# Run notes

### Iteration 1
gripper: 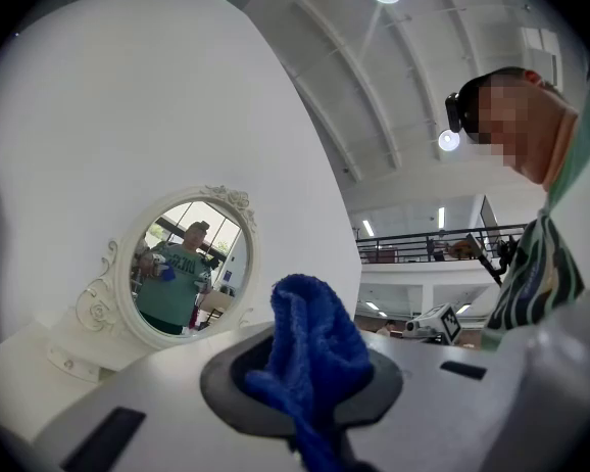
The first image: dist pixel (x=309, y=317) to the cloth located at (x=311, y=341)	0.5 in.

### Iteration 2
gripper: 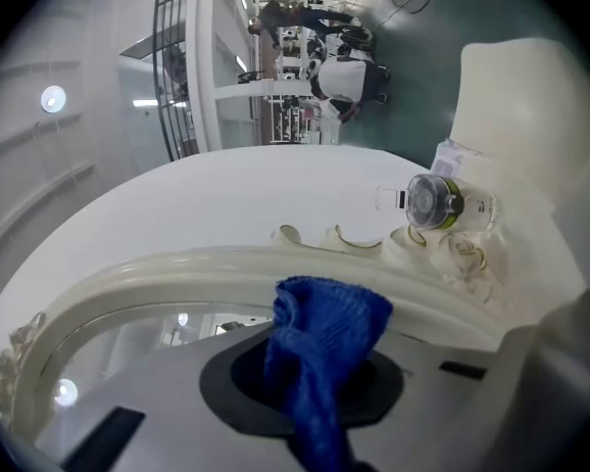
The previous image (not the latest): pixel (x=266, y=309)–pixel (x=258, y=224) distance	17.0 in.
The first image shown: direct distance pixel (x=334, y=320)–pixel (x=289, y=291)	1.2 in.
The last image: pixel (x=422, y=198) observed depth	5.2 in.
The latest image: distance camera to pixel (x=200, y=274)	4.7 in.
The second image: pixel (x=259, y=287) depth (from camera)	4.7 in.
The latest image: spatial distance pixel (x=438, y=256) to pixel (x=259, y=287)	8.3 in.
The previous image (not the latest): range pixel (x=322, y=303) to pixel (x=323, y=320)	0.4 in.
